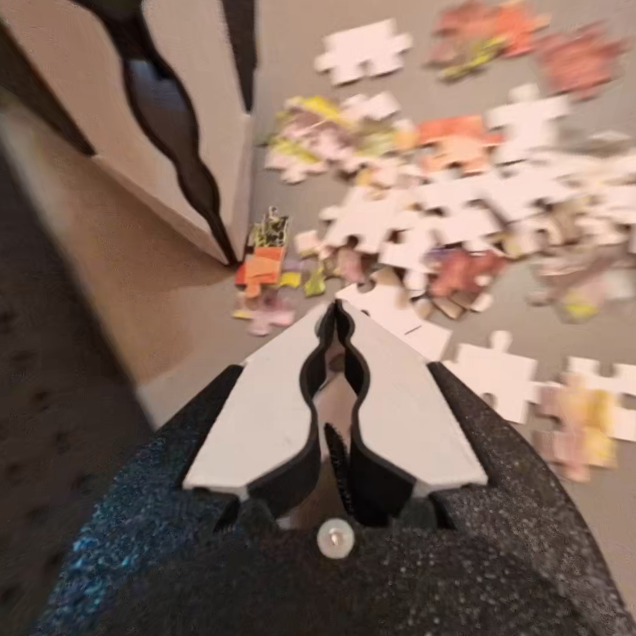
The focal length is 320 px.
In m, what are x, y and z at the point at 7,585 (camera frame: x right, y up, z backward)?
(-0.129, -0.113, -0.137)

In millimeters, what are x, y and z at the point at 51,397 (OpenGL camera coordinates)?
(-121, -38, -153)

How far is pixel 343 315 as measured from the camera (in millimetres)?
122

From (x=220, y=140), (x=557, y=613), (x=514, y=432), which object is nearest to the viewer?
(x=557, y=613)

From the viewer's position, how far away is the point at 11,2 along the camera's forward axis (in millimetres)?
101

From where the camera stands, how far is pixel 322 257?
0.167m

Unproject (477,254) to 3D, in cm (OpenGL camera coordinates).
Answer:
(8.1, 3.1, -15.5)

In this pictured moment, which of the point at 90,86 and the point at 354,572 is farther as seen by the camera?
the point at 90,86

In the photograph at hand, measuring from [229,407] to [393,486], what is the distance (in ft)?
0.144

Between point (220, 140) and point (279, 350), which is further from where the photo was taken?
point (220, 140)

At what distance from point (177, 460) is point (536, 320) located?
0.158 meters

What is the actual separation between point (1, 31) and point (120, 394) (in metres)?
0.133

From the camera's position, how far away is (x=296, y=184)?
0.583 feet

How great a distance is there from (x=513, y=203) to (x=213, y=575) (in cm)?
18.5

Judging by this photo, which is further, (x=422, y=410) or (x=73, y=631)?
(x=422, y=410)

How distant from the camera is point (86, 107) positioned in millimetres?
117

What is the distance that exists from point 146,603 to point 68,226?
21.0 centimetres

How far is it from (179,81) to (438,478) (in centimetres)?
15.2

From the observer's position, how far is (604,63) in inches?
6.37

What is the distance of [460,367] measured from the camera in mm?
146

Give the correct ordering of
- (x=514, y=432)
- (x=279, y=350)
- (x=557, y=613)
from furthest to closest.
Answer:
(x=279, y=350)
(x=514, y=432)
(x=557, y=613)

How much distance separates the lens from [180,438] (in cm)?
7.4

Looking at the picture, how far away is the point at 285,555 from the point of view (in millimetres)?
48
